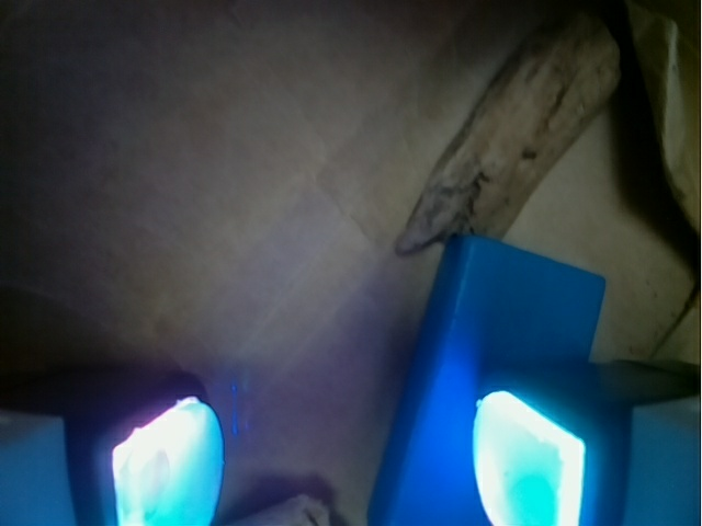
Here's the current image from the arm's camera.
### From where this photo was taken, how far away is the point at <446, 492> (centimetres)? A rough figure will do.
about 6 centimetres

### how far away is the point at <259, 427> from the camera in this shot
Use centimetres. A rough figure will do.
about 8 centimetres

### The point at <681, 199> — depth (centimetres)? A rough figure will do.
about 6 centimetres

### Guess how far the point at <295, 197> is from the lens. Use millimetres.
about 74 millimetres

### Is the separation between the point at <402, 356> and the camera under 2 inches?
no

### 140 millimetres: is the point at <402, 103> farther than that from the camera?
no

